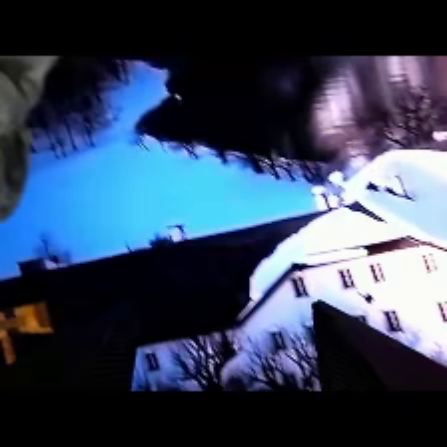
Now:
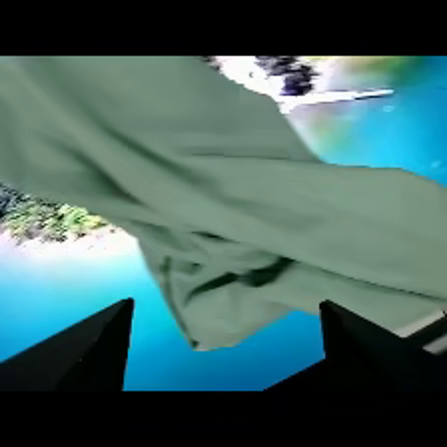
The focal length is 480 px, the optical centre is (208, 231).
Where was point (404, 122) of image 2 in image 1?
out of view
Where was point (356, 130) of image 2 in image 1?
out of view
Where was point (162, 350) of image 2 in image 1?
out of view
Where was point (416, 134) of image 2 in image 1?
out of view
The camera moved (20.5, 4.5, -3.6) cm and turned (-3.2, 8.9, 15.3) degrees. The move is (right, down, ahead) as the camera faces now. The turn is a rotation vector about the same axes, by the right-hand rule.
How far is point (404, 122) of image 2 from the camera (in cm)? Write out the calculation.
Same point in image 1: out of view, so can't triangulate
Depth ≈ 39.2 cm
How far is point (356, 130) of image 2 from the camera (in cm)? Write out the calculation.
Same point in image 1: out of view, so can't triangulate
Depth ≈ 39.2 cm
